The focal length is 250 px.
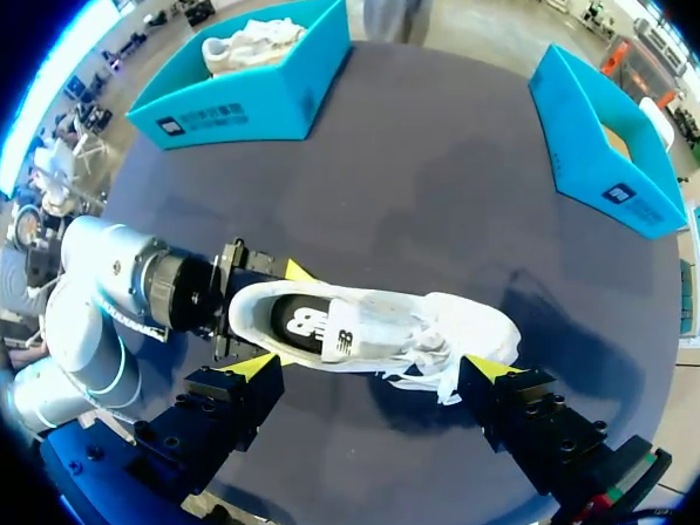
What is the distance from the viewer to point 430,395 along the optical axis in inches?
9.98

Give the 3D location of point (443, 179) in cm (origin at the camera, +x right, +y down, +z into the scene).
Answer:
(12.5, -11.3, 30.3)

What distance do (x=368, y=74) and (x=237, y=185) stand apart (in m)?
0.31

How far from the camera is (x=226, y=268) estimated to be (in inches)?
9.07

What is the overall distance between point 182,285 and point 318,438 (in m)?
0.24

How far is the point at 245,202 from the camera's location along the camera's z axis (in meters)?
0.33

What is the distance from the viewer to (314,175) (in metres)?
0.32

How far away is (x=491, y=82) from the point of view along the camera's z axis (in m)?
0.34

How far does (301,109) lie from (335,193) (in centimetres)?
13.6

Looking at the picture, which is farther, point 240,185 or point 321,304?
point 240,185

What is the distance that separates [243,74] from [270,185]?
16.5 centimetres

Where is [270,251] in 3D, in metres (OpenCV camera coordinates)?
(-0.104, -0.015, 0.309)

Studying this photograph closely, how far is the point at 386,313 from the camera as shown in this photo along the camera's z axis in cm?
18.7

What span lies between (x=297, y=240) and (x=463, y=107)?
0.35 metres

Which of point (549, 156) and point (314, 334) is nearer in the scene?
point (314, 334)

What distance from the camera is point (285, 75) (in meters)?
0.22

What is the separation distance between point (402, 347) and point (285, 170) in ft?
0.93

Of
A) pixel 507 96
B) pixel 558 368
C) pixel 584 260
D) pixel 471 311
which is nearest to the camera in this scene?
pixel 471 311

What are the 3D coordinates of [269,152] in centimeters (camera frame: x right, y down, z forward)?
(-12.8, -16.9, 34.2)

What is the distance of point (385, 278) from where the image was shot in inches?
11.29

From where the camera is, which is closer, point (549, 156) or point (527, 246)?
point (527, 246)

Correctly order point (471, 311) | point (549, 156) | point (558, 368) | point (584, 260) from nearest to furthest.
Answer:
point (471, 311), point (558, 368), point (584, 260), point (549, 156)

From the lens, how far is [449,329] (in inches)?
7.51
